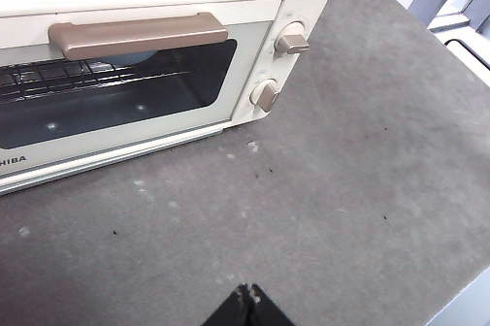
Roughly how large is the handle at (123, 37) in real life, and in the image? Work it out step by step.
Physical size ≈ 13.2 cm
Edge pixels: (54, 42), (226, 30)
Size in the image = sqrt((226 - 54)^2 + (42 - 30)^2) = 172 px
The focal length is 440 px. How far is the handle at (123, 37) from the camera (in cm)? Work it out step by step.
Distance from the camera = focal length * physical size / size in the image = 440 * 13.2 / 172 = 33.8 cm
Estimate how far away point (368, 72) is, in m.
0.779
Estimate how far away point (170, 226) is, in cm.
46.3
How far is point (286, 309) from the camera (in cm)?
45.5
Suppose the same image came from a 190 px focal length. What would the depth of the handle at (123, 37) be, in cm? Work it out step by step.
Distance from the camera = focal length * physical size / size in the image = 190 * 13.2 / 172 = 14.6 cm
